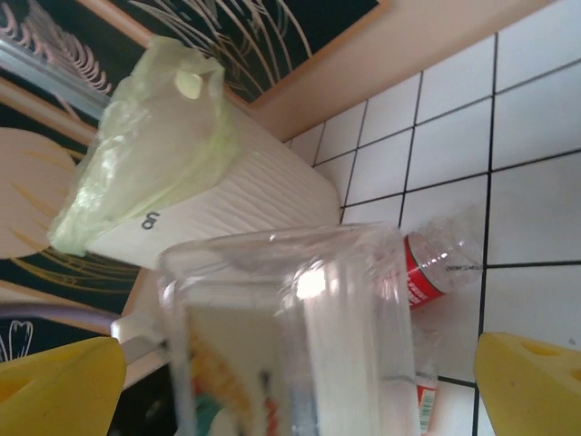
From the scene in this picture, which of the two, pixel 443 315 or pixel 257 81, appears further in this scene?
pixel 257 81

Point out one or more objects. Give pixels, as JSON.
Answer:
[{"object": "red-labelled clear bottle", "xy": [436, 268]}]

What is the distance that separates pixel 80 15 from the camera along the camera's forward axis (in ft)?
1.919

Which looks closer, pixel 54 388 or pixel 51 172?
pixel 54 388

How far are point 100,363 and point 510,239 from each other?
12.95 inches

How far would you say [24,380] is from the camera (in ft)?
0.228

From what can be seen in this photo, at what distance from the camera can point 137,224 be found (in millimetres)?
359

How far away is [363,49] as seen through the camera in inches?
19.96

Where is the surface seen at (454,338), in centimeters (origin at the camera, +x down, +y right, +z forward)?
(10.2, 14.4, 31.2)

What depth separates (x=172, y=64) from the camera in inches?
13.74

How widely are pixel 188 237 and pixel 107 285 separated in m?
0.465

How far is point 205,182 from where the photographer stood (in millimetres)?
368

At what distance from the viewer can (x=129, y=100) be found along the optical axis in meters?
0.302

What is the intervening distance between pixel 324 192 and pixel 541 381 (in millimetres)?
437

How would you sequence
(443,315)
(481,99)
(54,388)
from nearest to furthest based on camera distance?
(54,388), (443,315), (481,99)

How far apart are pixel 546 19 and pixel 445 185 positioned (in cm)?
20.5

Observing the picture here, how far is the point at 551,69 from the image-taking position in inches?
13.80

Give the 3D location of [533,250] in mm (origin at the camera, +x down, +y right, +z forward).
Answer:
(23, 200, 293)
